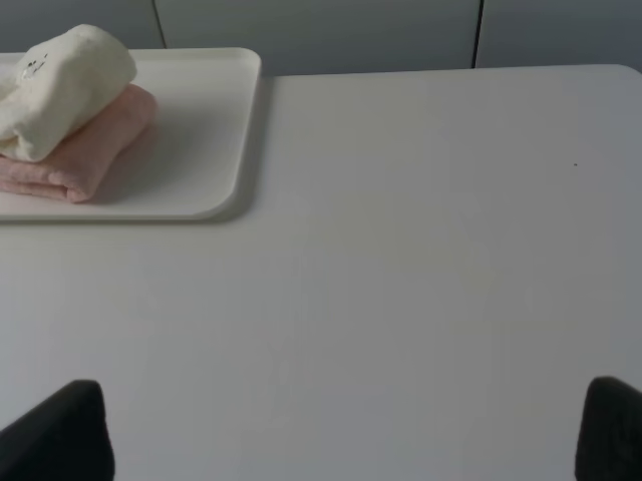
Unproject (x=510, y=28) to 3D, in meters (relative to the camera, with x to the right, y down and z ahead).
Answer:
(0.203, -0.234, 0.672)

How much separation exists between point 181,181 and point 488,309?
28.0 cm

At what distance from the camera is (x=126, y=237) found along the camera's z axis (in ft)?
1.61

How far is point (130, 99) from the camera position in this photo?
0.56 m

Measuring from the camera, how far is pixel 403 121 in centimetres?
57.8

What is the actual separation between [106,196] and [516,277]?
1.125 feet

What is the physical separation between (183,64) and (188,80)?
1.28 inches

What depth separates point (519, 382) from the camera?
0.41 m

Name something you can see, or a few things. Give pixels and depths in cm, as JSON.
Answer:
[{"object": "tray", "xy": [206, 131], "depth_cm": 58.0}]

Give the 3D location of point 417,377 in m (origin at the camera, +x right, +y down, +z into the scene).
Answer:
(0.062, 0.089, 0.408)

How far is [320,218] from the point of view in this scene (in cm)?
50.1

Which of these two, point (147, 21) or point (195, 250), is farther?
point (147, 21)

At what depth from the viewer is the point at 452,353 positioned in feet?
1.37

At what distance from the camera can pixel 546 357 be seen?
0.42m

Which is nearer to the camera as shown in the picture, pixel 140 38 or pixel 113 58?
pixel 113 58

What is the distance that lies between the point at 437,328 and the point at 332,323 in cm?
7.4

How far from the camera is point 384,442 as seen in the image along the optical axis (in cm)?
38.0
